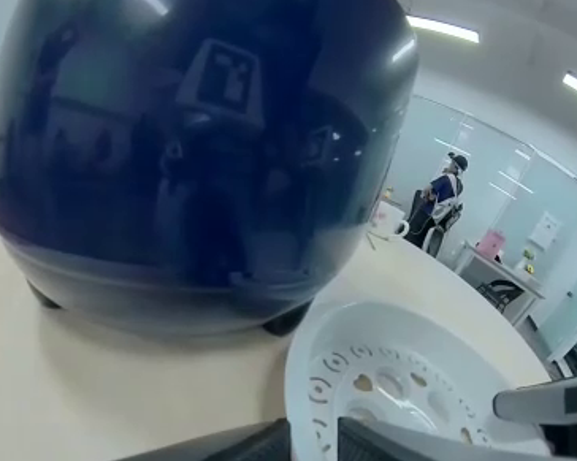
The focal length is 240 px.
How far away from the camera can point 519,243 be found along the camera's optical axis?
97.70 inches

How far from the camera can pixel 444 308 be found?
35.3cm

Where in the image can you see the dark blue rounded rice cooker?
[200,114]

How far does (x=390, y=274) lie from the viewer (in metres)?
0.404

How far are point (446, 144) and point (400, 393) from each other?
154.76 inches

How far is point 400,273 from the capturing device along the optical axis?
43.3cm

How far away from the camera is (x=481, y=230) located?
2818 millimetres

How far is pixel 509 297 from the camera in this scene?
208.5 centimetres

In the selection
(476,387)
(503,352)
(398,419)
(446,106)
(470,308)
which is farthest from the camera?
(446,106)

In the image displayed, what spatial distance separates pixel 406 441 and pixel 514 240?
152.90 inches

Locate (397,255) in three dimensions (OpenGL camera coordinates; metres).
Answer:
(0.259, -0.052, -0.540)

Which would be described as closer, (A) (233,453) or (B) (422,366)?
(A) (233,453)

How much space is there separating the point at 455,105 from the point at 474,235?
6.228 ft

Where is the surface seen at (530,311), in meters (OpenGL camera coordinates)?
(2.451, -0.633, -1.644)

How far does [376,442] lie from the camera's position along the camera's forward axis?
6.0cm

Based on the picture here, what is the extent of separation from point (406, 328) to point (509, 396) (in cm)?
10.0

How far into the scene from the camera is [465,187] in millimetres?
2958

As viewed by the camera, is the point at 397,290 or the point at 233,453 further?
the point at 397,290
